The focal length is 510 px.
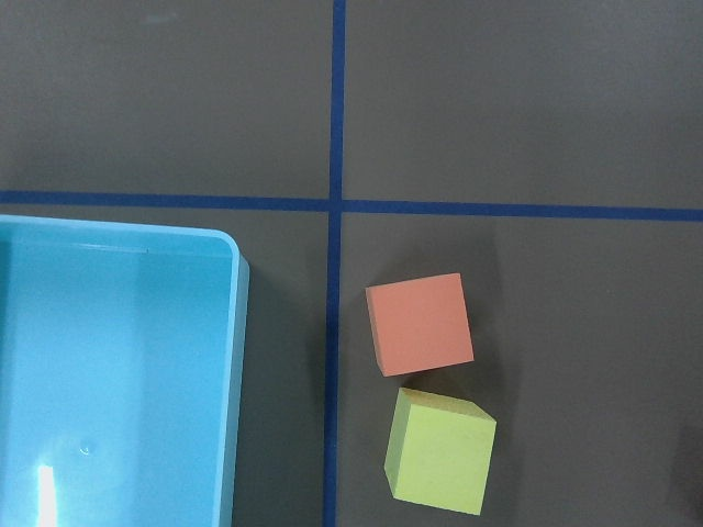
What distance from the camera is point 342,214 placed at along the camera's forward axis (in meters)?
0.405

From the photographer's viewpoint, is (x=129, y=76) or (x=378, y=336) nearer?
(x=378, y=336)

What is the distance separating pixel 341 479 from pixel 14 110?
1.260ft

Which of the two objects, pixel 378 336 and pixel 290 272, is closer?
pixel 378 336

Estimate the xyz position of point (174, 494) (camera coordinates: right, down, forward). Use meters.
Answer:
(-0.136, 0.176, 0.390)

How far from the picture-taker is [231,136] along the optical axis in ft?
1.319

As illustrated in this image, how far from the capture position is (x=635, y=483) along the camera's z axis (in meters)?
0.407

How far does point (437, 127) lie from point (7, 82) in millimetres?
340

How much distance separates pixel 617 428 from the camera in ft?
1.340

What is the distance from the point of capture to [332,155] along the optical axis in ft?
1.330

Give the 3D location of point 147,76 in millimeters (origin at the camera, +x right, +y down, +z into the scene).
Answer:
(-160, -149, 400)

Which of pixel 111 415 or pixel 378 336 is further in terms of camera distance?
pixel 111 415

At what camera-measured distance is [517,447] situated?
404mm

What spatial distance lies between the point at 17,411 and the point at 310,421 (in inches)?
8.79

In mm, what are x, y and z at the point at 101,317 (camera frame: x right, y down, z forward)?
(-192, 40, 392)

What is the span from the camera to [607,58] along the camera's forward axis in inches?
16.44

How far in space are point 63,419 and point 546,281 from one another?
15.43 inches

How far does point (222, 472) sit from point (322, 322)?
139mm

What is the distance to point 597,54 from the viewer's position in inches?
16.42

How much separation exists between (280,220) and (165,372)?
0.148 metres

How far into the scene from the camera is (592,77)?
41.7 centimetres
